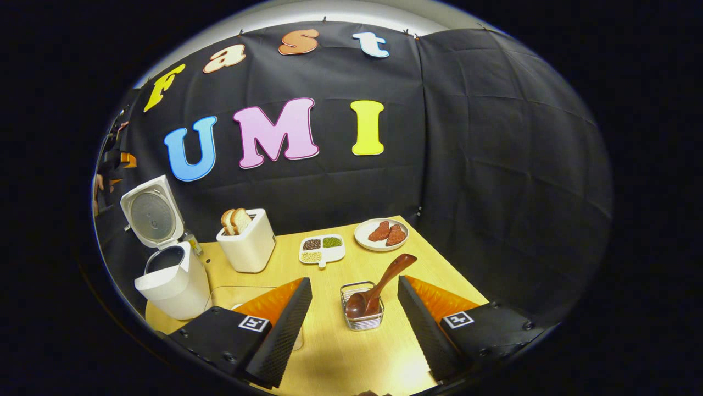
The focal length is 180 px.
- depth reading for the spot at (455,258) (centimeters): 83
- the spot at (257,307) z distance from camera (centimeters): 8
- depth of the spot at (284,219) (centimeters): 78
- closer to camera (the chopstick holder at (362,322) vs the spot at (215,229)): chopstick holder at (362,322)
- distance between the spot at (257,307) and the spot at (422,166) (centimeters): 103
